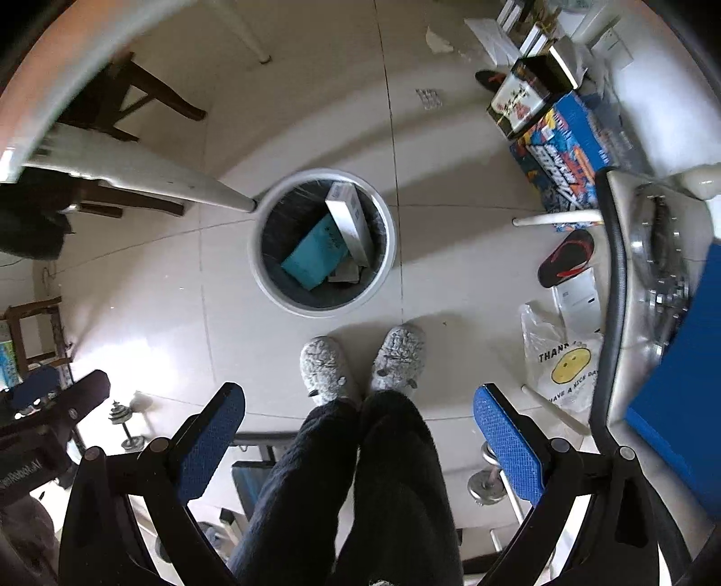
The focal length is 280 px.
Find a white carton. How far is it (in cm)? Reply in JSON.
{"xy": [344, 204], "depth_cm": 42.4}
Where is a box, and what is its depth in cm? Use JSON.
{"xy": [562, 153], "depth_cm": 42.8}
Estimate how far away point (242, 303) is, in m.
0.769
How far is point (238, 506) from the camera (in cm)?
91.9
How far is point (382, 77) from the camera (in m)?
0.629
